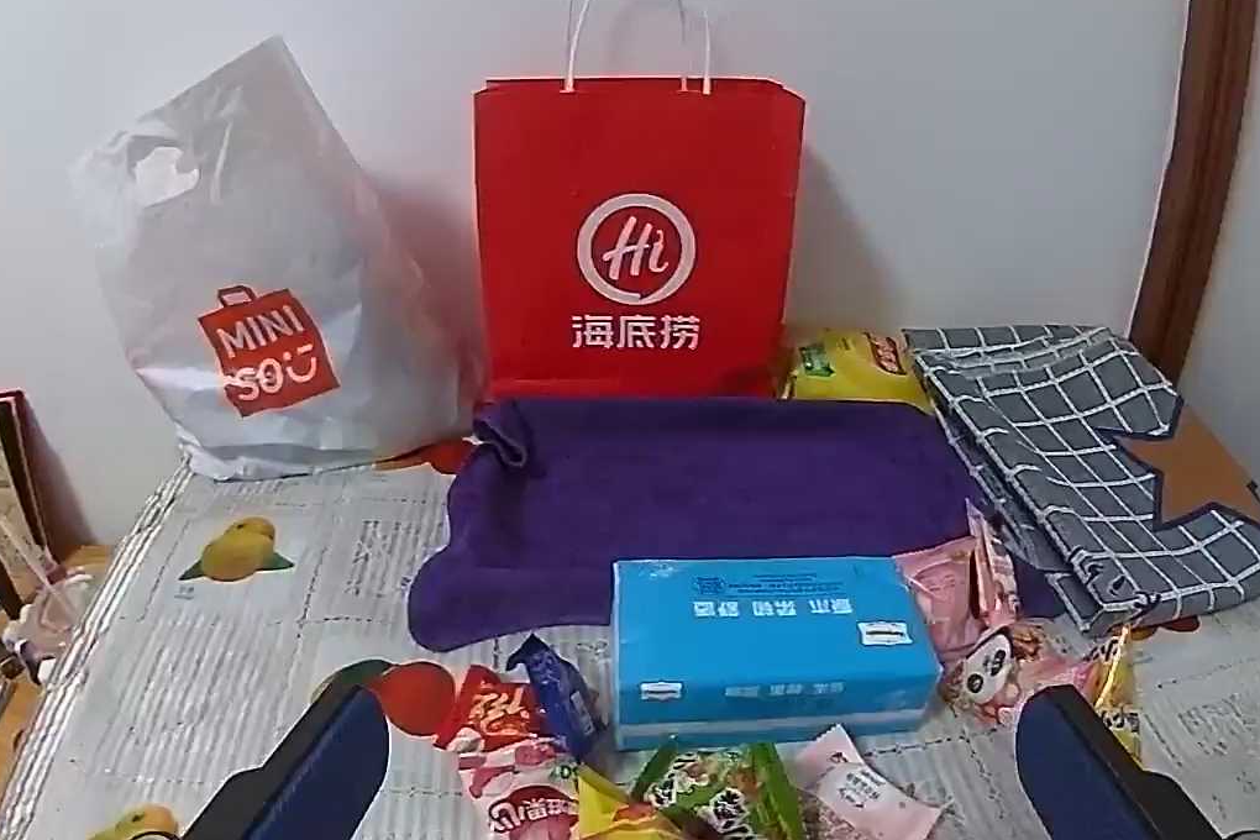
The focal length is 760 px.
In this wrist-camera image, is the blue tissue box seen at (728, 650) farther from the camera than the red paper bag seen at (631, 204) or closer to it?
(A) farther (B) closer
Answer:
(B) closer
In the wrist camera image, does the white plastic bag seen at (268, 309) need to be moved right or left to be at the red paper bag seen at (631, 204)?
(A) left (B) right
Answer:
(B) right
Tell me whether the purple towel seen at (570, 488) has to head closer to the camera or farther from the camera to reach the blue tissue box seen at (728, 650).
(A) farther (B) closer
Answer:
(B) closer
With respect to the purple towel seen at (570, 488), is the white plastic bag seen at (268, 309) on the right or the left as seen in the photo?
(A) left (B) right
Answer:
(A) left
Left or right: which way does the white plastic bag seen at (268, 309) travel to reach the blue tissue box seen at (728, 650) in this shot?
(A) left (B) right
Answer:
(B) right
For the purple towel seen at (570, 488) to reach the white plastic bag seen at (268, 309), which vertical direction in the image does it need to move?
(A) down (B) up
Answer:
(B) up
